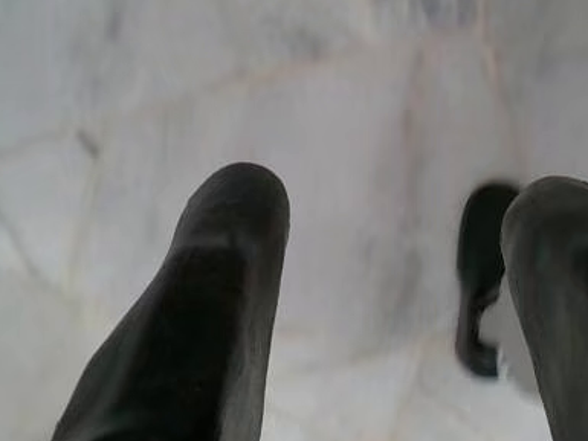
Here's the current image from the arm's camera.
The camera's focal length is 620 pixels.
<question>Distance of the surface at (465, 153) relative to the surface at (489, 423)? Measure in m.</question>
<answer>0.280 m</answer>
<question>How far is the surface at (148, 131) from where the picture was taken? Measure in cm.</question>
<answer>67.4 cm</answer>
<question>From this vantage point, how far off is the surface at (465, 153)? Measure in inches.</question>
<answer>24.5 in</answer>
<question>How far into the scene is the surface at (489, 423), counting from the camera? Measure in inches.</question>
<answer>24.8 in</answer>
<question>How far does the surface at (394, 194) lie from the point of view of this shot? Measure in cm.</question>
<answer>63.4 cm</answer>
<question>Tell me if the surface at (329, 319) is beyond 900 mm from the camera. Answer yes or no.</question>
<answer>no</answer>
